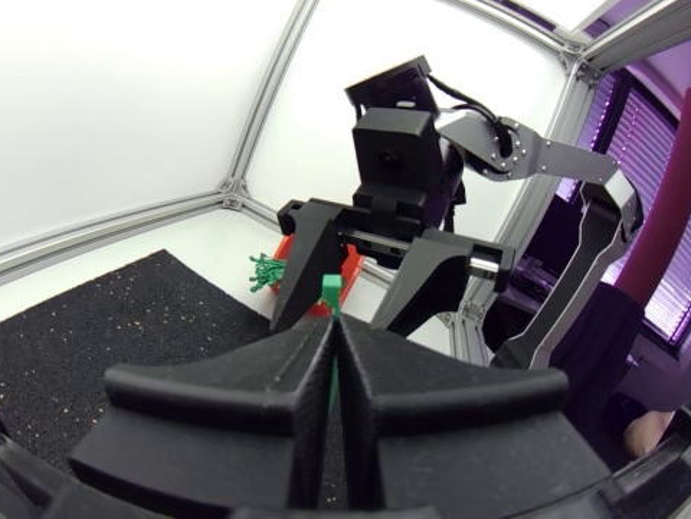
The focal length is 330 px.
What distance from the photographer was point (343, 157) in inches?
31.24

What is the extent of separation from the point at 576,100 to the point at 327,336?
2.790 ft

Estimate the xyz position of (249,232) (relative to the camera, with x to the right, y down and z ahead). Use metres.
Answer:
(-0.237, -0.064, 0.783)

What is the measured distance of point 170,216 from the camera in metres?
0.643

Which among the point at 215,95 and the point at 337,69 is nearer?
the point at 215,95

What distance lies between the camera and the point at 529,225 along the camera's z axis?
70.1 cm

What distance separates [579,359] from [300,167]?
107.3 cm

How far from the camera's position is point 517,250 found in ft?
2.382

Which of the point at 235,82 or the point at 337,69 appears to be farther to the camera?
the point at 337,69

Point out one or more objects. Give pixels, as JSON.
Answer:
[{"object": "cable tie", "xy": [331, 283]}]

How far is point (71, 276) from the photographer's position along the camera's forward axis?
37.4 centimetres

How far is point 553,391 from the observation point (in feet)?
0.126

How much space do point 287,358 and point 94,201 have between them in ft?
1.953

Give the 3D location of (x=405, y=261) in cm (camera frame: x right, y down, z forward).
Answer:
(3.1, 0.1, 17.0)

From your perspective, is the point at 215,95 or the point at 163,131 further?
the point at 215,95

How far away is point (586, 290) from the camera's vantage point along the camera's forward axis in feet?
1.160

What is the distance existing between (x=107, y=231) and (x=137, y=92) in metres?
0.250

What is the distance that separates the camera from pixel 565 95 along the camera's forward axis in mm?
579
